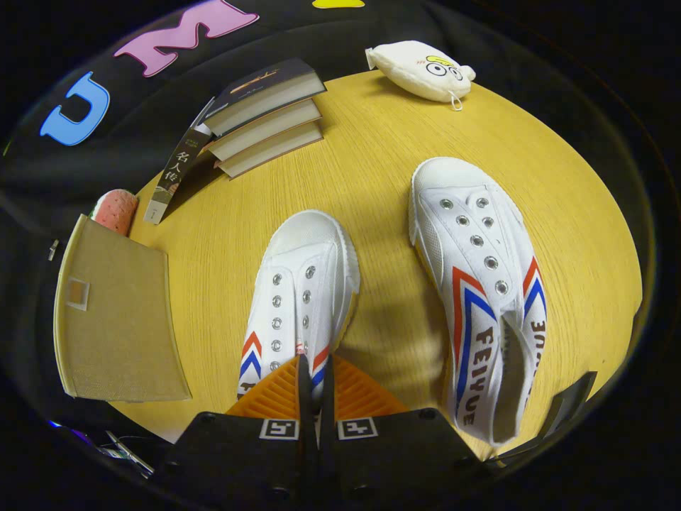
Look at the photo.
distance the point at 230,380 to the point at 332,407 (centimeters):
18.2
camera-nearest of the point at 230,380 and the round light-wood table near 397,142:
point at 230,380
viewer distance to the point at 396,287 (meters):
0.191
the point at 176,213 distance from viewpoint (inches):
14.4
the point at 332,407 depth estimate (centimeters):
8.1
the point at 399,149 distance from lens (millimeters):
256
